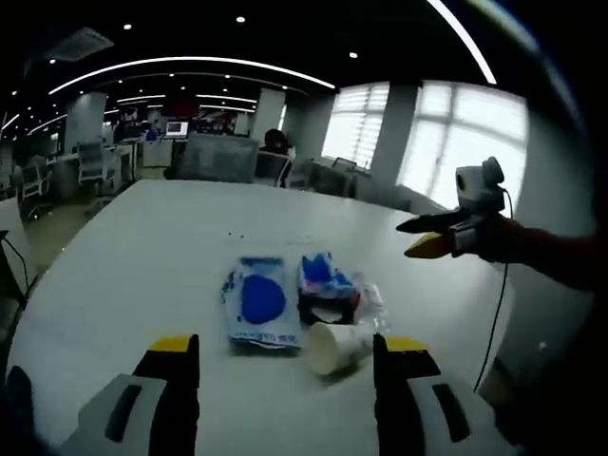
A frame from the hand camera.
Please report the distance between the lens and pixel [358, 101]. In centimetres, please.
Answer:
Roughly 332.9 centimetres.
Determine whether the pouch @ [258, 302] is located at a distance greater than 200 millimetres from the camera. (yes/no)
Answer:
Yes.
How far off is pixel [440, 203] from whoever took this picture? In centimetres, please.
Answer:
Roughly 201.3 centimetres.
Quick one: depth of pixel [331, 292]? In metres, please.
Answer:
Roughly 0.351 metres.
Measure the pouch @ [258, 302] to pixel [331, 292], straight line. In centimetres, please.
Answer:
Roughly 12.9 centimetres.
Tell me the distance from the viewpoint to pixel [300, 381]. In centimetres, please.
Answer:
Roughly 21.8 centimetres.
